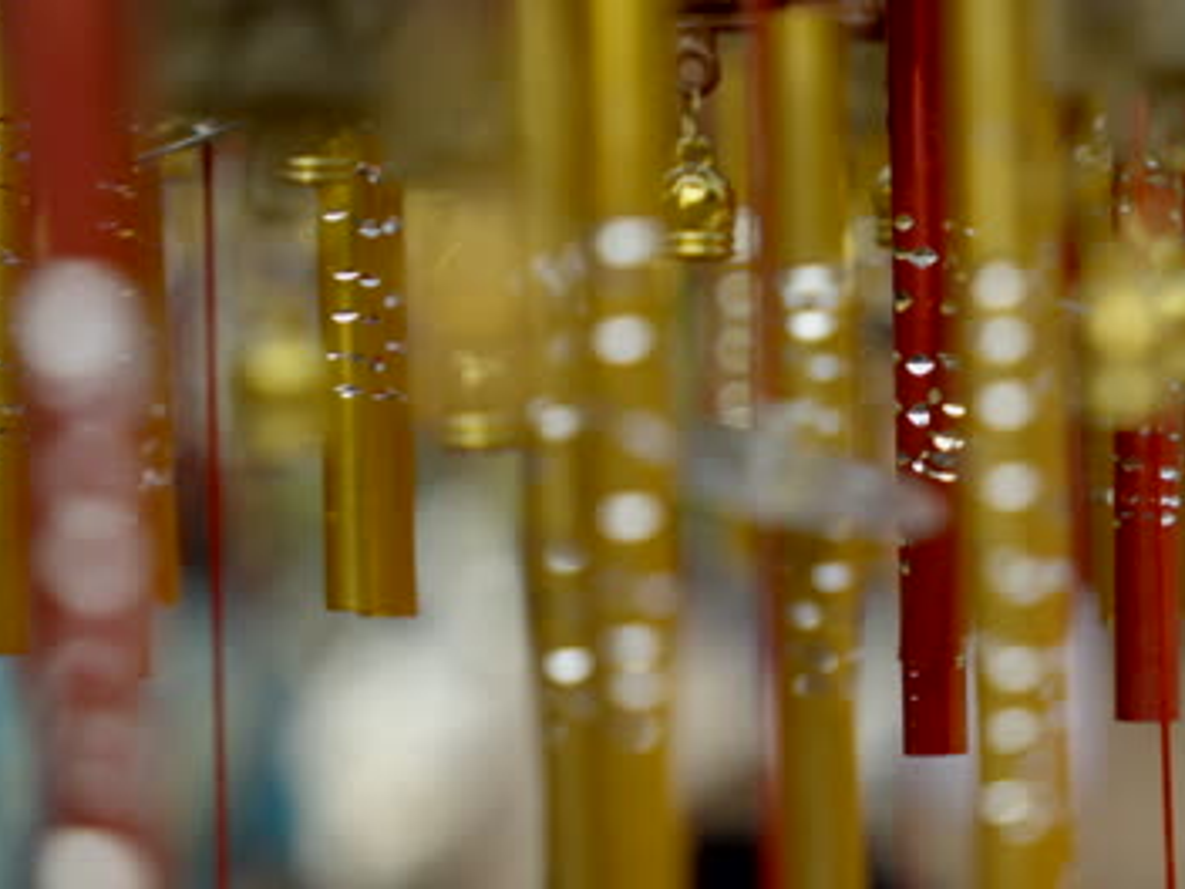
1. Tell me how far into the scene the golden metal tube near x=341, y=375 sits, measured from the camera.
22.8 in
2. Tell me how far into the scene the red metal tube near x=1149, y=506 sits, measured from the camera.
24.9 in
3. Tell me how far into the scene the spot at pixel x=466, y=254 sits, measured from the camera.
22.1 in
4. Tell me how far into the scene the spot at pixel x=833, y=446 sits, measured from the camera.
20.9 in
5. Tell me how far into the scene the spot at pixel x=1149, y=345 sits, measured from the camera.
24.7 in
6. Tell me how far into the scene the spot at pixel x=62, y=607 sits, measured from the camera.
17.1 in
